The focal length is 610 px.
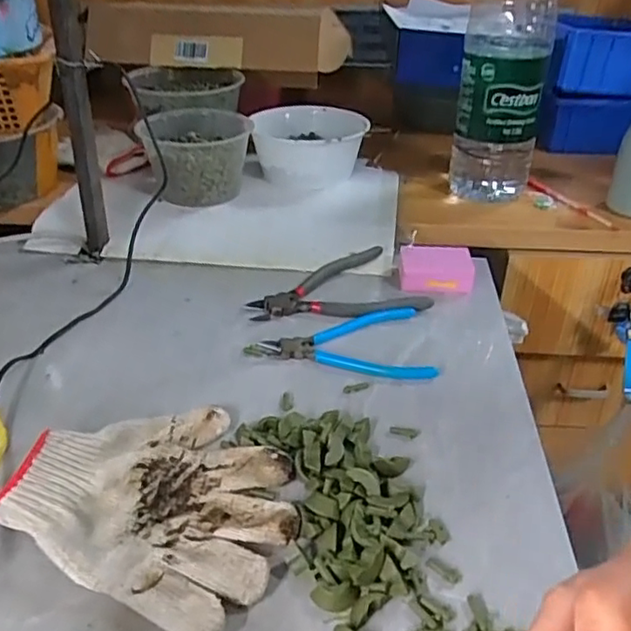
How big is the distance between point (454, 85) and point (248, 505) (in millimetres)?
751

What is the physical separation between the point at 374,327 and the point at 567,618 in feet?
1.249

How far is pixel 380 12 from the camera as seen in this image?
1178 mm

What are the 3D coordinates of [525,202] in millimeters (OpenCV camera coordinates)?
(273, -147, 791)

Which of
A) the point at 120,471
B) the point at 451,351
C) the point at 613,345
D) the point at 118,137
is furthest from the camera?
the point at 118,137

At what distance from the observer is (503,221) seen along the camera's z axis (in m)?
0.743

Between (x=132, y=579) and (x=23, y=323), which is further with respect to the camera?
(x=23, y=323)

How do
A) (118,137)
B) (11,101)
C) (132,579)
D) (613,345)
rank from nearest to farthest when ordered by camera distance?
1. (132,579)
2. (11,101)
3. (613,345)
4. (118,137)

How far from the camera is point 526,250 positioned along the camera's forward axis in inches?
29.54

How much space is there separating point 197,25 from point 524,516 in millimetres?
910

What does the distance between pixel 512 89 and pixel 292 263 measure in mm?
330

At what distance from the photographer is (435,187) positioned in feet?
2.791

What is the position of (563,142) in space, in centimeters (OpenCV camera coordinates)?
(38.6, -26.9, 94.7)

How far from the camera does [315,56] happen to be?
1049 millimetres

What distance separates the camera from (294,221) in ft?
2.441

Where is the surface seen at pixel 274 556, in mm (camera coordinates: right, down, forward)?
(-25, 146, 370)

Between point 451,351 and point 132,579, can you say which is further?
point 451,351

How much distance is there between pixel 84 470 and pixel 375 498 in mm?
194

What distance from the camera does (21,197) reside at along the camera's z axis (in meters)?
0.788

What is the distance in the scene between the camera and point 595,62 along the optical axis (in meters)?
0.856

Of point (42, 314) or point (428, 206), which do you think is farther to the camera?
point (428, 206)

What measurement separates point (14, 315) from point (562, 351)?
2.197ft

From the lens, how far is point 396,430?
0.459 m
